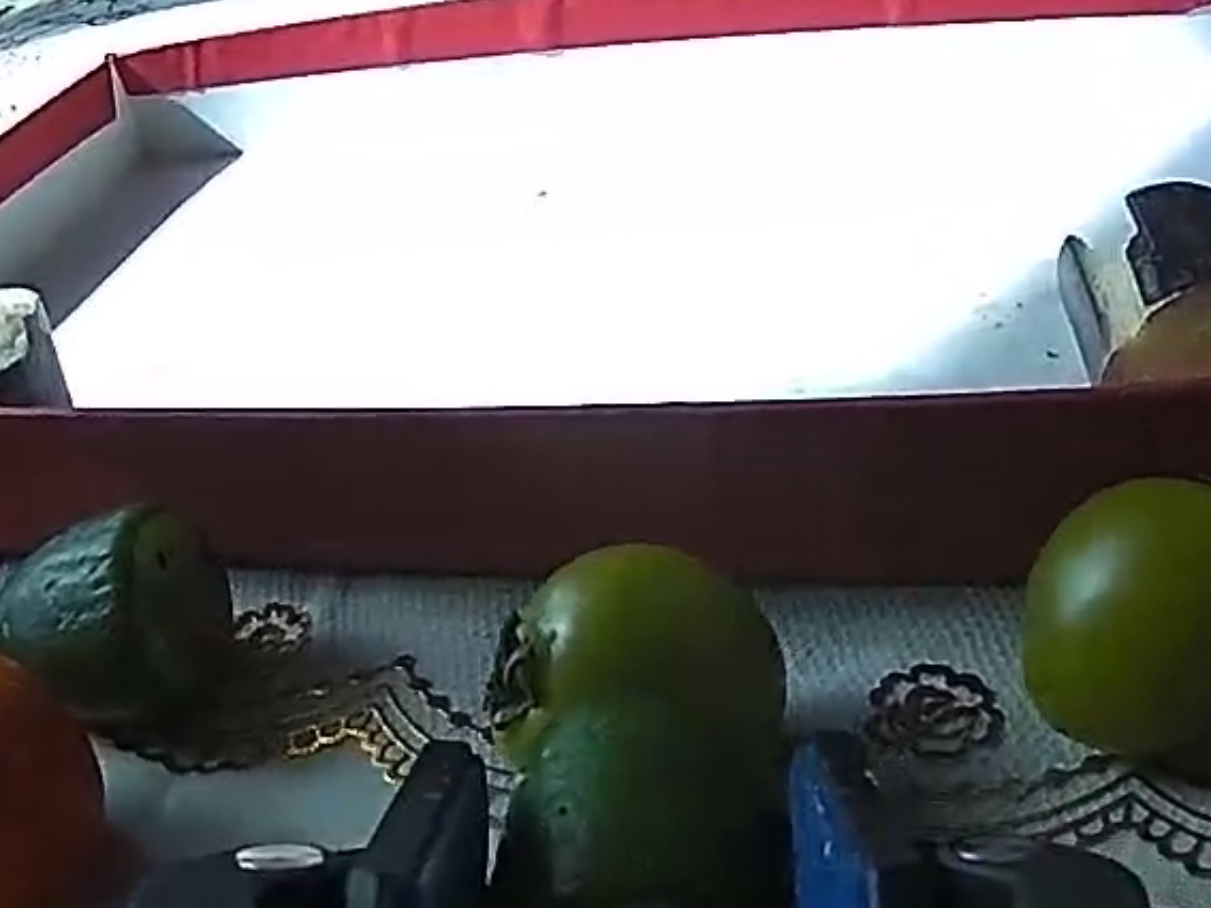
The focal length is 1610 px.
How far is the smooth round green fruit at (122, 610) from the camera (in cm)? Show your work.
Physical size ≈ 3.3 cm
Edges: (38, 547), (218, 681)
Size in the image = √((218 - 38)² + (681 - 547)²) = 224 px
Distance = focal length · physical size / size in the image = 1610 · 3.3 / 224 = 23.7 cm
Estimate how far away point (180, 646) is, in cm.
22.3
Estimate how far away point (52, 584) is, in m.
0.224
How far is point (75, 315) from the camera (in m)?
0.366
